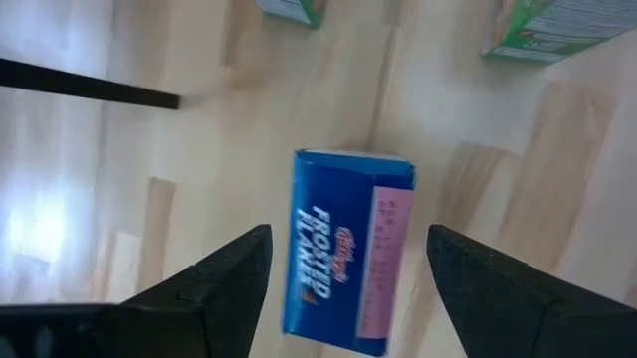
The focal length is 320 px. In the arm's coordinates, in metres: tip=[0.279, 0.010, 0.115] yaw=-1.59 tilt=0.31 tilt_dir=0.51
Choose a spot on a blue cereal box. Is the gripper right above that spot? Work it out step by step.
Blue cereal box: at (352, 187)
Spot straight below the gripper: (351, 238)
Error right in the picture ≈ 0.001 m
Error up in the picture ≈ 0.017 m
Picture right, in the arm's axes = (cos(yaw), sin(yaw)) = (cos(-1.59), sin(-1.59)) = (-0.019, -1.000)
Picture up, in the arm's axes = (-sin(yaw), cos(yaw)) = (1.000, -0.019)
Move = error right × picture right + error up × picture up = 0.001 × (-0.019, -1.000) + 0.017 × (1.000, -0.019) = (0.017, -0.001) m
New position = tip + move = (0.279, 0.010) + (0.017, -0.001) = (0.296, 0.009) m
Length of the move = √(0.017² + (-0.001)²) = 0.017 m
Lined up (within 0.02 m)? 0.017 < 0.02, so yes
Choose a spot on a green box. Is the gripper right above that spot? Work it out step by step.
Green box: at (542, 30)
Spot straight below the gripper: (351, 238)
Error right in the picture ≈ 0.085 m
Error up in the picture ≈ 0.087 m
Picture right, in the arm's axes = (cos(yaw), sin(yaw)) = (cos(-1.59), sin(-1.59)) = (-0.019, -1.000)
Picture up, in the arm's axes = (-sin(yaw), cos(yaw)) = (1.000, -0.019)
Move = error right × picture right + error up × picture up = 0.085 × (-0.019, -1.000) + 0.087 × (1.000, -0.019) = (0.085, -0.087) m
New position = tip + move = (0.279, 0.010) + (0.085, -0.087) = (0.364, -0.077) m
Length of the move = √(0.085² + (-0.087)²) = 0.122 m
Lined up (within 0.02 m)? 0.122 ≥ 0.02, so no
